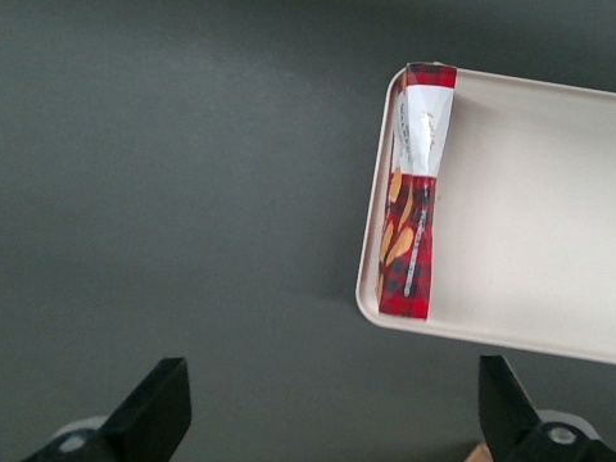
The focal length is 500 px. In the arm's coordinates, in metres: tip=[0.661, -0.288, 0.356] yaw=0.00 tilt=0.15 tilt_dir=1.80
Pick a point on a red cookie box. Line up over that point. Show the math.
Red cookie box: pixel (413, 208)
Where the gripper would land: (364, 245)
Offset right in the image ≈ 0.044 m
Offset up in the image ≈ 0.041 m
Image right, in the arm's axes = (cos(yaw), sin(yaw)) = (cos(0.00), sin(0.00)) = (1.000, 0.000)
Image up, in the arm's axes = (-sin(yaw), cos(yaw)) = (0.000, 1.000)
Move = offset right * image right + offset up * image up = 0.044 * (1.000, 0.000) + 0.041 * (0.000, 1.000) = (0.044, 0.041) m
Goal = tip + move = (0.661, -0.288) + (0.044, 0.041) = (0.705, -0.247) m
Length of the move = sqrt(0.044^2 + 0.041^2) = 0.060 m
Lined up before the move (within 0.02 m)? 0.060 >= 0.02, so no
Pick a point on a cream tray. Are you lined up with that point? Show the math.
Cream tray: pixel (581, 234)
Where the gripper would land: (364, 245)
Offset right in the image ≈ 0.220 m
Offset up in the image ≈ 0.010 m
Image right, in the arm's axes = (cos(yaw), sin(yaw)) = (cos(0.00), sin(0.00)) = (1.000, 0.000)
Image up, in the arm's axes = (-sin(yaw), cos(yaw)) = (0.000, 1.000)
Move = offset right * image right + offset up * image up = 0.220 * (1.000, 0.000) + 0.010 * (0.000, 1.000) = (0.220, 0.010) m
Goal = tip + move = (0.661, -0.288) + (0.220, 0.010) = (0.881, -0.278) m
Length of the move = sqrt(0.220^2 + 0.010^2) = 0.220 m
Lined up (within 0.02 m)? 0.220 >= 0.02, so no
